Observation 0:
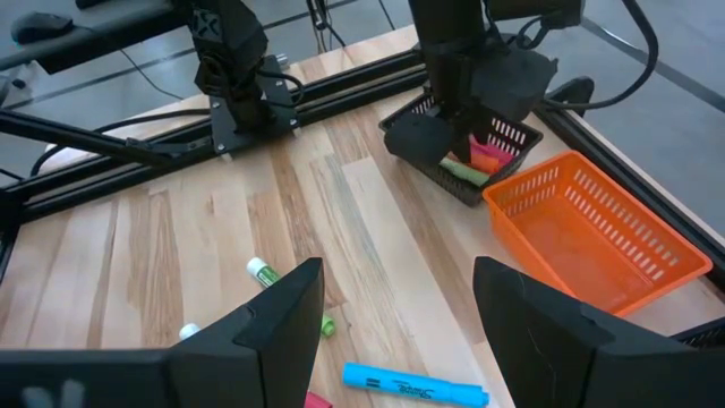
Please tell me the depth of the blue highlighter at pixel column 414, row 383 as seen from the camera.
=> 30.3cm.
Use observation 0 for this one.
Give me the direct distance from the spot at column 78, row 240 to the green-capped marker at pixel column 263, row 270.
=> 28.3cm.
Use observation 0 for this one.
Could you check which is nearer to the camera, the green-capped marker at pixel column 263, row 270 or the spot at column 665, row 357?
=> The spot at column 665, row 357.
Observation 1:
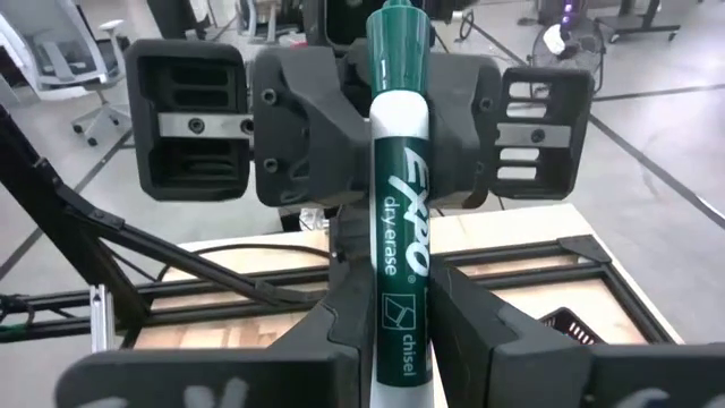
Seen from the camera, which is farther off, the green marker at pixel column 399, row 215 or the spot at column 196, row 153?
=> The spot at column 196, row 153.
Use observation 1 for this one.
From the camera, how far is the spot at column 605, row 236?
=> 178.3cm.
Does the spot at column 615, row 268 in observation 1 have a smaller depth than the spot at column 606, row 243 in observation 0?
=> Nope.
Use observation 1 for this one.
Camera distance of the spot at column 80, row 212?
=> 41.6cm.
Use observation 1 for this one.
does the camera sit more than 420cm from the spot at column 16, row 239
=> Nope.
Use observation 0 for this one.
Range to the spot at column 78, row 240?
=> 47.8cm.
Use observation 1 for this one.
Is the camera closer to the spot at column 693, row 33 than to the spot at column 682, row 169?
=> Nope.
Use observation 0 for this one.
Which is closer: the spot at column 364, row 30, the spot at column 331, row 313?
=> The spot at column 331, row 313.
